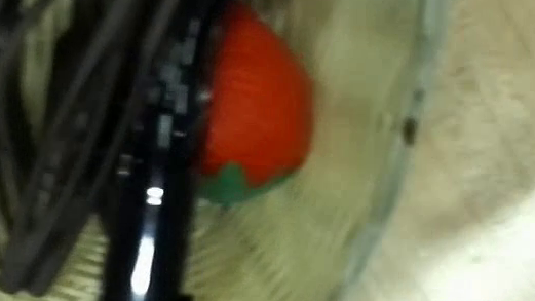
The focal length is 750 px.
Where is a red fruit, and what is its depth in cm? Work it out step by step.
Position in the image: (262, 104)
Edge pixels: (251, 194), (272, 29)
Apparent size = √((272 - 251)² + (194 - 29)²) = 166 px
True size ≈ 4.2 cm
Distance = focal length × true size / apparent size = 750 × 4.2 / 166 = 19.0 cm
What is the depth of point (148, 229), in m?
0.177
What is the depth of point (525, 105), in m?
0.216
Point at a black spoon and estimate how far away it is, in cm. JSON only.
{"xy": [168, 135], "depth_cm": 18.1}
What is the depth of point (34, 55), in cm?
19.9
